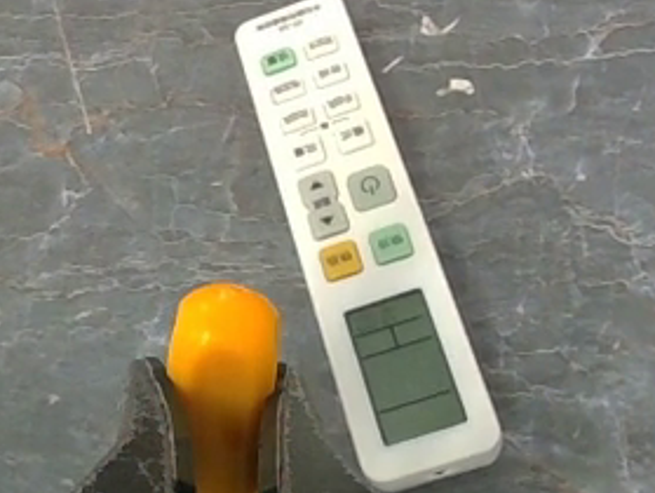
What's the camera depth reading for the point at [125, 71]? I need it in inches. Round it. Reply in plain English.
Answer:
The camera sees the point at [125, 71] at a depth of 12 in.
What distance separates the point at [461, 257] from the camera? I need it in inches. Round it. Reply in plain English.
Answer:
The point at [461, 257] has a depth from the camera of 10 in.
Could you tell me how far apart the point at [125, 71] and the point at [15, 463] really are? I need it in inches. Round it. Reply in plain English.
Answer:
Going straight from the point at [125, 71] to the point at [15, 463] covers 5 in.
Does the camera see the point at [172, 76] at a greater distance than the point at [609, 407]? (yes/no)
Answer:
Yes
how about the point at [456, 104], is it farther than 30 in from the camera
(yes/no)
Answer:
No
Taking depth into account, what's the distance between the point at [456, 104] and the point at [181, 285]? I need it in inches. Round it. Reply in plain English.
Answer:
The point at [456, 104] and the point at [181, 285] sit about 4 in from each other.
